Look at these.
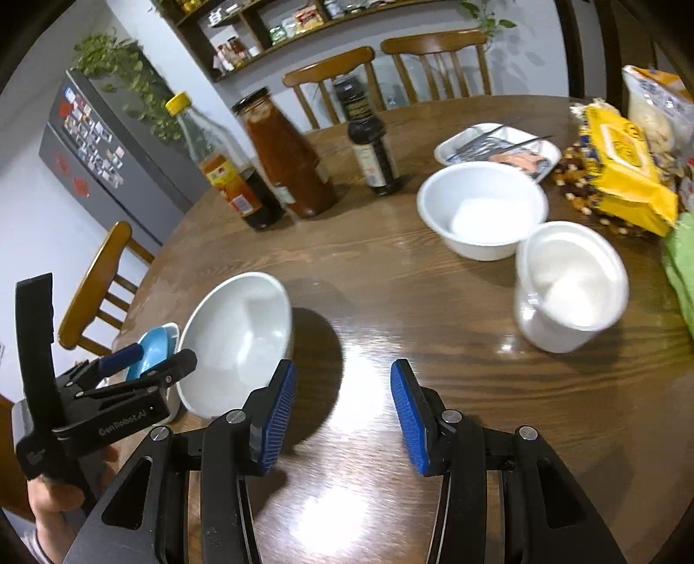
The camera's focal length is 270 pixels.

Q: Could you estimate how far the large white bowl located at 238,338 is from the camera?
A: Estimated at 27.4 cm.
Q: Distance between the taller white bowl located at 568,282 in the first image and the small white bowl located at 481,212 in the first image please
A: Somewhere around 11.8 cm.
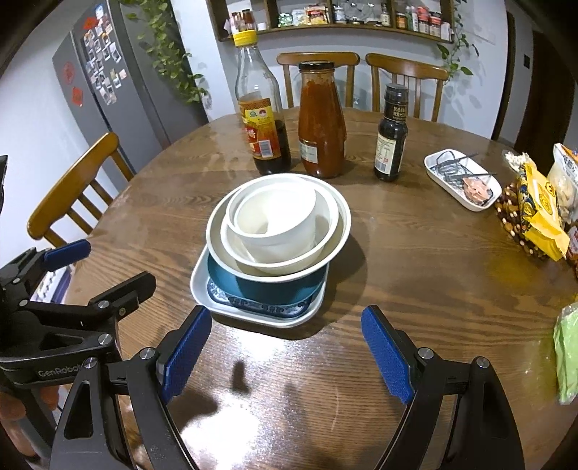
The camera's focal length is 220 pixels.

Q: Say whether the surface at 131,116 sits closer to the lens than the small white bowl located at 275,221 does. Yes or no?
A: No.
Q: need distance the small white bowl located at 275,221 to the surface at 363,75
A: Looks like 128.6 cm.
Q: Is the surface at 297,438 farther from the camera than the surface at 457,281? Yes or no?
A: No.
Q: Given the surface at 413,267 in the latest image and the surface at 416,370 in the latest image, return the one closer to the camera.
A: It looks like the surface at 416,370 in the latest image is nearer.
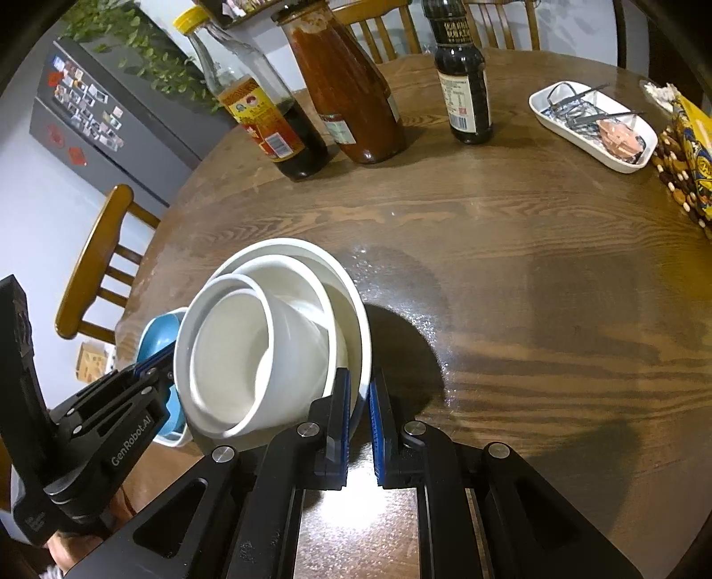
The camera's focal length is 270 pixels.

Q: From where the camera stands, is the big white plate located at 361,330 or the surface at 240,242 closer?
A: The big white plate located at 361,330, by the look of it.
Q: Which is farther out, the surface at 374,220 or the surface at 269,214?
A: The surface at 269,214 is further.
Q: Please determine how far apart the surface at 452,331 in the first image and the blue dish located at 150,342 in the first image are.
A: About 41.9 cm.
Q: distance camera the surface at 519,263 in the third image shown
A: Around 16.6 cm.
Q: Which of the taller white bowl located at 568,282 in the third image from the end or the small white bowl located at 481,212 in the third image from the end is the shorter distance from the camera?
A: Should be the taller white bowl.
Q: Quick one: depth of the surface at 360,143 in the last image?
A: Roughly 23.0 cm from the viewpoint.
